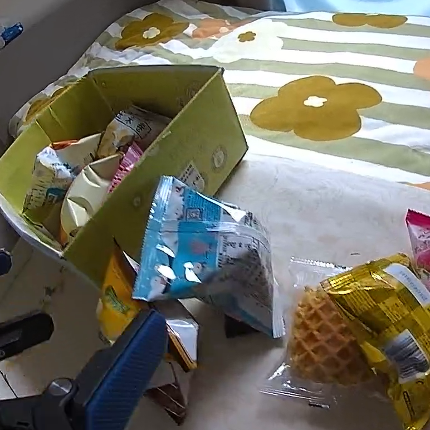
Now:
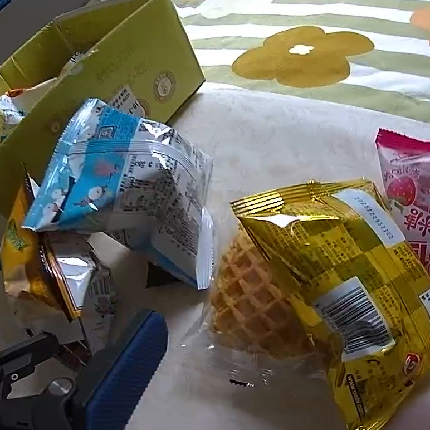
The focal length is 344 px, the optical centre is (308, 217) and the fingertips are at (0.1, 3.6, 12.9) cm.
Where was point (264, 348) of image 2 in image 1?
[335, 378]
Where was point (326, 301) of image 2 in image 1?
[389, 346]
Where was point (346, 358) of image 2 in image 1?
[402, 381]
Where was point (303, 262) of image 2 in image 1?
[374, 322]
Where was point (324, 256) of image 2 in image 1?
[386, 317]
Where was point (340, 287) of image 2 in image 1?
[398, 337]
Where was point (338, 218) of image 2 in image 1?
[391, 288]
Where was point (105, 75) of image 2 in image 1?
[175, 154]
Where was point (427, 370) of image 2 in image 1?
out of view
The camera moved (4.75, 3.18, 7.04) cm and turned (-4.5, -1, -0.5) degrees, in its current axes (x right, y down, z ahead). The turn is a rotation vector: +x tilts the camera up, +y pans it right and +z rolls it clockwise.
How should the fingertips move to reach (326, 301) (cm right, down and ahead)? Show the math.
In image 1: (389, 346)
Lens distortion: too large to triangulate
Depth by eye ≈ 14.0 cm
Right of the camera = (x - centre x) · depth / focal length = (326 - 308) · 14.0 / 344 = 0.7 cm
Down from the camera = (y - centre y) · depth / focal length = (301 - 217) · 14.0 / 344 = 3.4 cm
From the fingertips = (right, down, depth) - fingertips = (0.7, 3.4, 14.0) - (0.1, 3.6, 12.9) = (0.6, -0.2, 1.1) cm
Is that point where the fingertips would close? maybe
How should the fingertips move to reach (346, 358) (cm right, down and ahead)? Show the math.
In image 1: (402, 381)
Lens distortion: too large to triangulate
Depth by eye ≈ 13.4 cm
Right of the camera ≈ 1.6 cm
Down from the camera ≈ 5.9 cm
From the fingertips = (right, down, depth) - fingertips = (1.6, 5.9, 13.4) - (0.1, 3.6, 12.9) = (1.5, 2.3, 0.5) cm
Is that point where the fingertips would close? no
